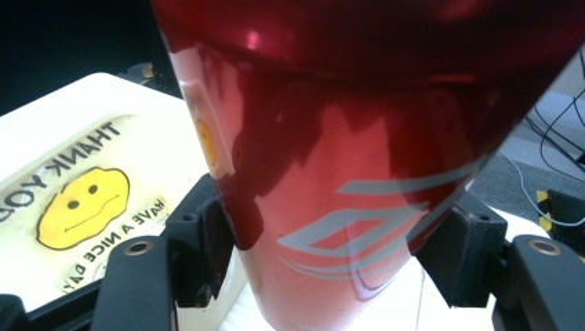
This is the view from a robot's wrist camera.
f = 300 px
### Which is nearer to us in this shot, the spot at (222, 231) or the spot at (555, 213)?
spot at (222, 231)

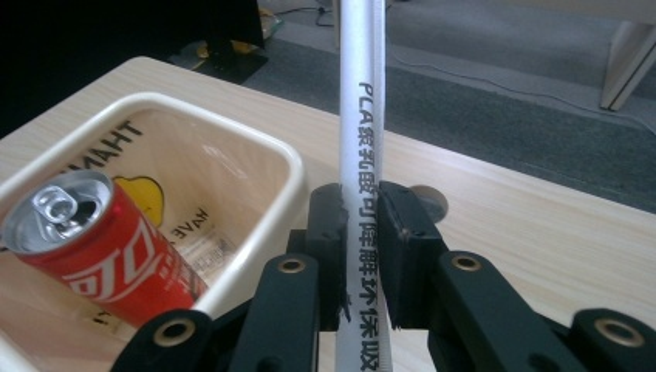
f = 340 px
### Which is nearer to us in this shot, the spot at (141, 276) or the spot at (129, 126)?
spot at (141, 276)

